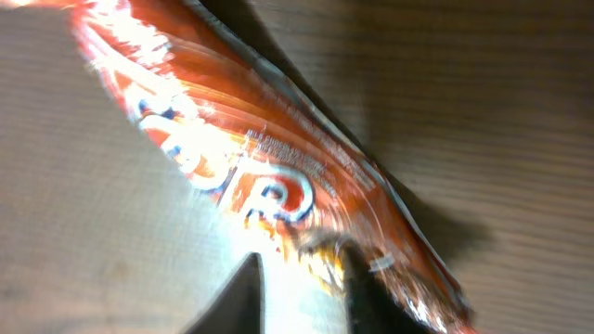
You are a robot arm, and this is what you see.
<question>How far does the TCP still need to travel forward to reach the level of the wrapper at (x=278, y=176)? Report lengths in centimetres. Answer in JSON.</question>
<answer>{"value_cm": 2.4}</answer>
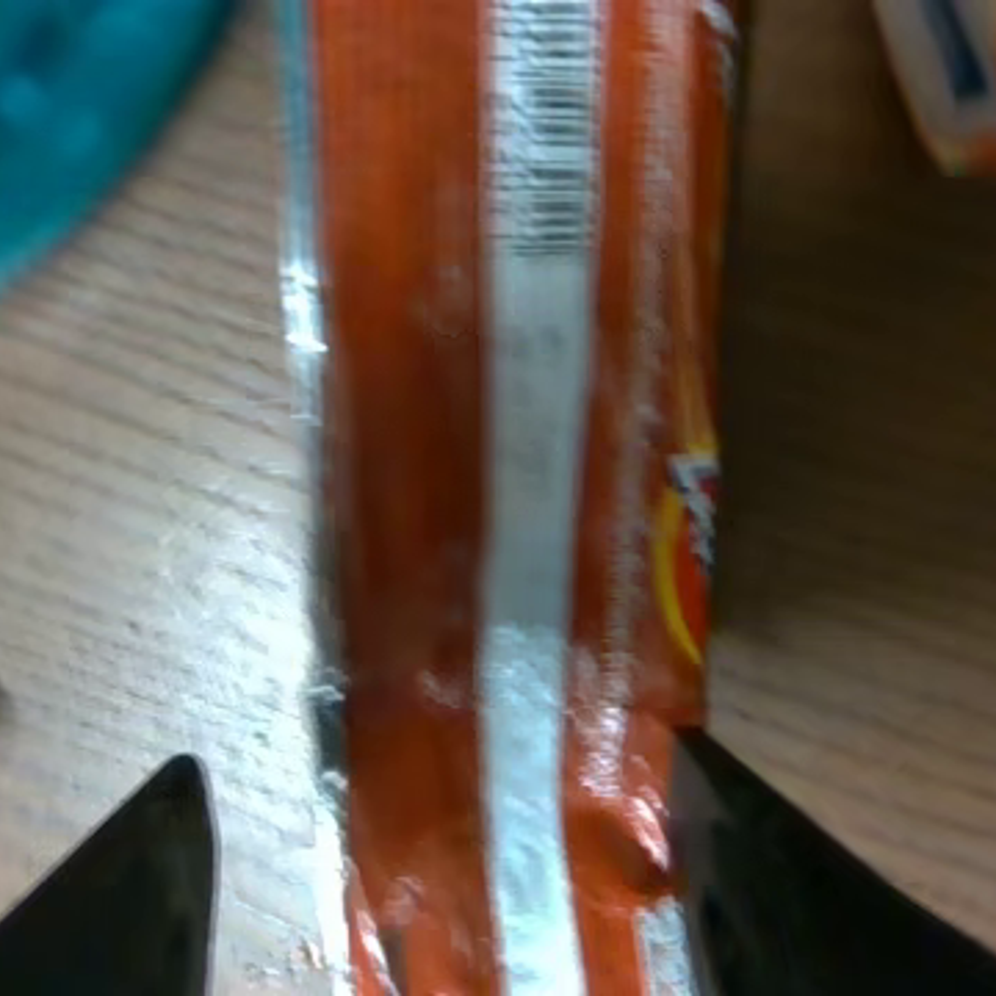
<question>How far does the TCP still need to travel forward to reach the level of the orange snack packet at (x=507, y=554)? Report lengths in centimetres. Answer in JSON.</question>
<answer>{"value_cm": 0.9}</answer>
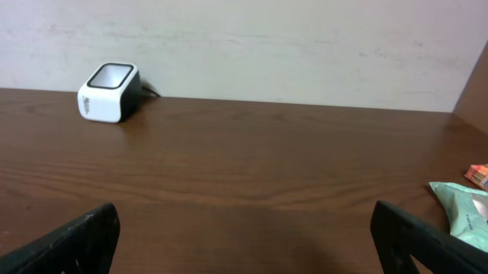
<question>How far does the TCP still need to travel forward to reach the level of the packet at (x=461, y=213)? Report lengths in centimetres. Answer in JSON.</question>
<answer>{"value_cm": 16.0}</answer>
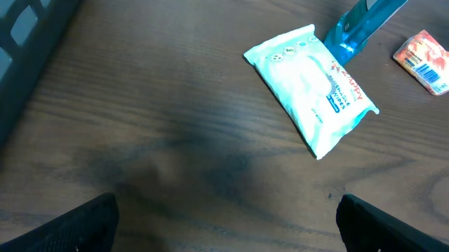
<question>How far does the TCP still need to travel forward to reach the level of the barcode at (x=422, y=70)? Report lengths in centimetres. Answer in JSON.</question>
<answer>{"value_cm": 21.3}</answer>
